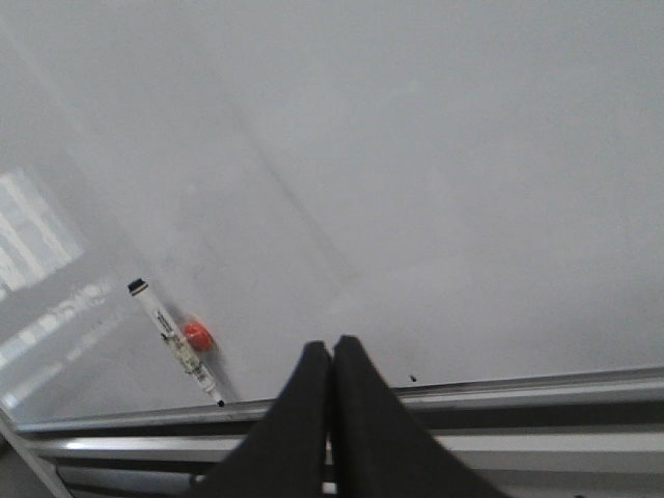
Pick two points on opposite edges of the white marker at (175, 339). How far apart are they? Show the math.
True span ≈ 14.3 cm
Endpoints: (134, 281), (222, 406)
Span in pixels = sqrt((222 - 134)^2 + (406 - 281)^2) = 153 px
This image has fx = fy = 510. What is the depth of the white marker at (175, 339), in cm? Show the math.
Depth = focal length * true span / span in pixels = 510 * 14.3 / 153 = 47.7 cm
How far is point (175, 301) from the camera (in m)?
0.447
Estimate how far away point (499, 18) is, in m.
0.231
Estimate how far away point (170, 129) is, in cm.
34.8
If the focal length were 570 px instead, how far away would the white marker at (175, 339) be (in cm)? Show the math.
Depth = focal length * true span / span in pixels = 570 * 14.3 / 153 = 53.3 cm
